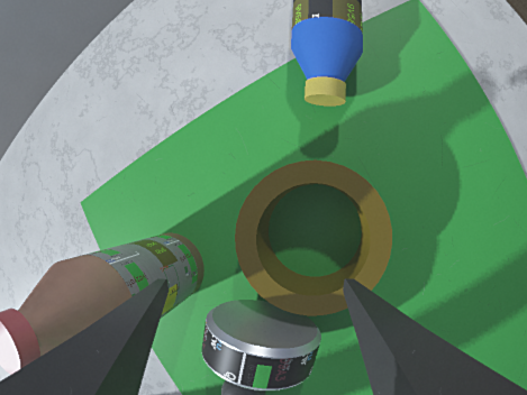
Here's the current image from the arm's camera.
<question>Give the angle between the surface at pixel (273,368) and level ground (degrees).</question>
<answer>22 degrees.</answer>
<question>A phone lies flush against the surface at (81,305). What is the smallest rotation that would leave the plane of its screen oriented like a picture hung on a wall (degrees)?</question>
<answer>27 degrees.</answer>
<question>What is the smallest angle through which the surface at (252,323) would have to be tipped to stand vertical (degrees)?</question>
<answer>0 degrees.</answer>
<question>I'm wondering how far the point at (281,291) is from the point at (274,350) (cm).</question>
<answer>4.3 cm.</answer>
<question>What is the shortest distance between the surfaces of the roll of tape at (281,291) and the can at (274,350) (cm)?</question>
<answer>1.3 cm.</answer>
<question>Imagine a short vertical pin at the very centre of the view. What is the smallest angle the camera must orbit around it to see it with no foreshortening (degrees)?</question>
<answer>79 degrees.</answer>
